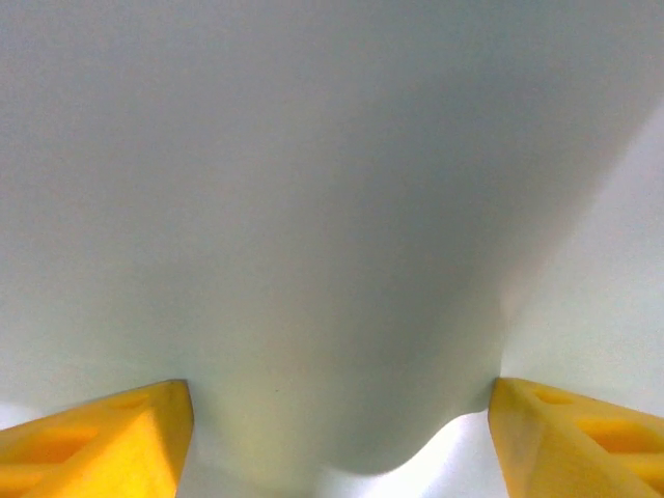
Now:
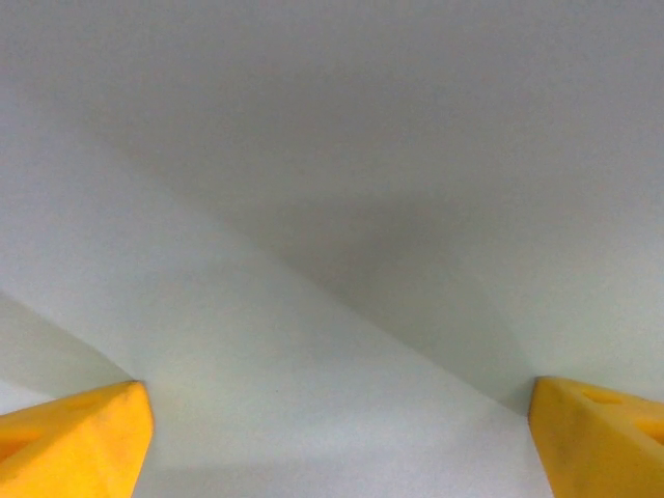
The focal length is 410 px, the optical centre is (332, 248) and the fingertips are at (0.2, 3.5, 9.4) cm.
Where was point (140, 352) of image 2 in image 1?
[179, 347]
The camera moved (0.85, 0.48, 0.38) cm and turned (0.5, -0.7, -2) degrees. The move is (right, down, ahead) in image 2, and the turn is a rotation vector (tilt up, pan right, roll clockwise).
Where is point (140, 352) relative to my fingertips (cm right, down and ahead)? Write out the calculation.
Same point in image 1: (179, 347)
Lens distortion: small
Corrected for the turn = (179, 347) rotated by (-0.5, 0.7, 2) degrees = (181, 345)
Shift in x = 181 - 140 = 41 px
Pixels from centre = 181 - 332 = -151 px
Depth = (focal length * move right - pixels from centre * move ahead) / shift = (410 * 0.85 - (-151) * 0.38) / 41 = (348.5 - (-57.38)) / 41 = 405.88 / 41 = 9.9 cm
Right of the camera = (x - centre x) * depth / focal length = (140 - 332) * 9.9 / 410 = -4.6 cm
Down from the camera = (y - centre y) * depth / focal length = (352 - 248) * 9.9 / 410 = 2.5 cm
From the fingertips = (right, down, depth) - fingertips = (-4.6, 2.5, 9.9) - (0.2, 3.5, 9.4) = (-4.8, -1.0, 0.5) cm
Would closing now pinch that exact spot? maybe
